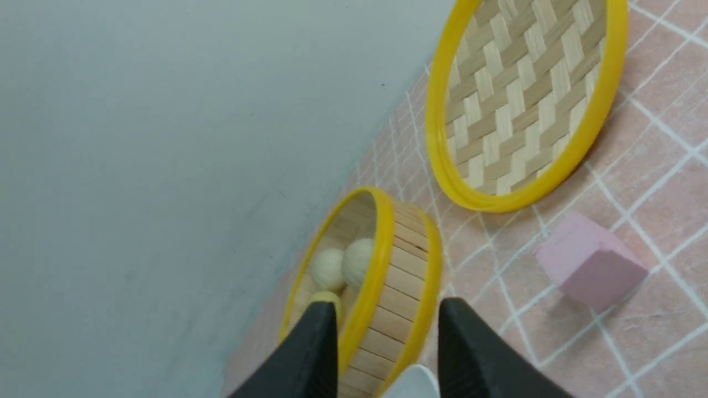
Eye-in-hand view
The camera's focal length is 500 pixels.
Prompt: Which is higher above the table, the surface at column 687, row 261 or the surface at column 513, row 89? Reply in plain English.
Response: The one that's higher is the surface at column 513, row 89.

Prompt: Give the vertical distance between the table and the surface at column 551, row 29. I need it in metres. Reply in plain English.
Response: Measured up from the table, the surface at column 551, row 29 is at 0.034 metres.

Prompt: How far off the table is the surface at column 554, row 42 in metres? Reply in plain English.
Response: The surface at column 554, row 42 is 0.029 metres above the table.

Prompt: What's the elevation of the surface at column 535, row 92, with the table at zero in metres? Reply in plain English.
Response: Relative to the table, the height of the surface at column 535, row 92 is 0.017 metres.

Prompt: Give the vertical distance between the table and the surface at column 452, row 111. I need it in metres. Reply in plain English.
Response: Measured up from the table, the surface at column 452, row 111 is at 0.034 metres.

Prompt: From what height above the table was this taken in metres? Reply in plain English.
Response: The lens's height over the table is 0.220 metres.

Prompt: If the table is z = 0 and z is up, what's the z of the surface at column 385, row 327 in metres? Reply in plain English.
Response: Measured up from the table, the surface at column 385, row 327 is at 0.035 metres.

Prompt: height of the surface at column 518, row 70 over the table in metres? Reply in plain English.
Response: The surface at column 518, row 70 is 0.026 metres above the table.

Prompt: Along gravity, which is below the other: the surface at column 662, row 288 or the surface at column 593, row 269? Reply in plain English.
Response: Of the surface at column 662, row 288 and the surface at column 593, row 269, the surface at column 662, row 288 is lower.

